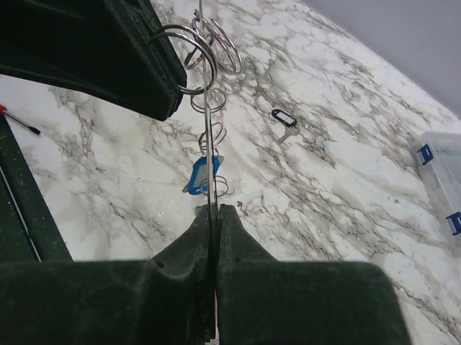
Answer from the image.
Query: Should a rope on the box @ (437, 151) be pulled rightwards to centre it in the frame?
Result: No.
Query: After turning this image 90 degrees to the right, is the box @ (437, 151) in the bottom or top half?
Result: Bottom.
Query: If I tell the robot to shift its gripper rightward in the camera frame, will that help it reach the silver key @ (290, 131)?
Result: Yes.
